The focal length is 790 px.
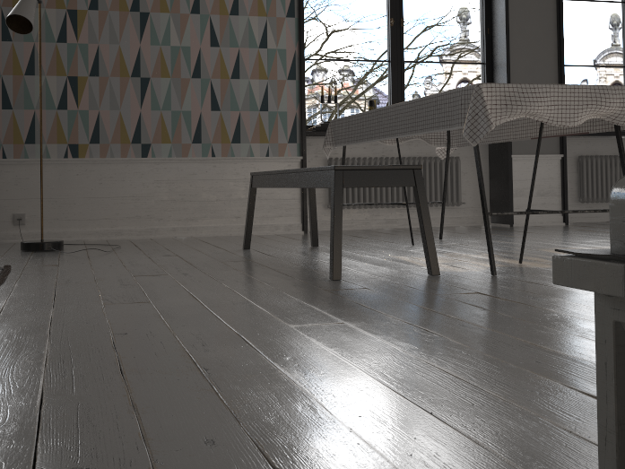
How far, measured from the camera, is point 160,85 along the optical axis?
5796mm

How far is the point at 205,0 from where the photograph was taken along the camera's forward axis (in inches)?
231

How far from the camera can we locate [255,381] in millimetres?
1574

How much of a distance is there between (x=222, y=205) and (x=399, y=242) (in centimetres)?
153

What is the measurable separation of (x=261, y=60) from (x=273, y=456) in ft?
16.9

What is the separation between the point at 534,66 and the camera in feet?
22.0

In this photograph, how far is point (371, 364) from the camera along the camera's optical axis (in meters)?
1.72

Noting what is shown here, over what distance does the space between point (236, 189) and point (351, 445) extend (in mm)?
4897

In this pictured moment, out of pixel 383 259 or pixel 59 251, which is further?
pixel 59 251

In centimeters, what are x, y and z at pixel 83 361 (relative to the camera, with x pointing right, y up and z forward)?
(-51, -28, 177)

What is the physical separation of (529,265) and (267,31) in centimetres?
320

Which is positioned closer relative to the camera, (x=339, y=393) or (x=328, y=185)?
(x=339, y=393)

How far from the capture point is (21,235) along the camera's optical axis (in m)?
5.55

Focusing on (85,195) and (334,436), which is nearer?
(334,436)

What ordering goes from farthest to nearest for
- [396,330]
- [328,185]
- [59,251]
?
[59,251]
[328,185]
[396,330]

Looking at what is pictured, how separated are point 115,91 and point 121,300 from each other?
3.37 meters

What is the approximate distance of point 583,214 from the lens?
23.8 feet

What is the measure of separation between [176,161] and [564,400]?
15.5 feet

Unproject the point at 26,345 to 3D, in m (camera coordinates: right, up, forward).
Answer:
(-0.69, -0.27, 1.92)

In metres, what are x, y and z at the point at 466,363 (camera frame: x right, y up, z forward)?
(0.32, -0.27, 1.72)

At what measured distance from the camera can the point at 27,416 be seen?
1340mm

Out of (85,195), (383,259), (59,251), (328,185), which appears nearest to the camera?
(328,185)

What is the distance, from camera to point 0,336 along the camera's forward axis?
6.69 feet
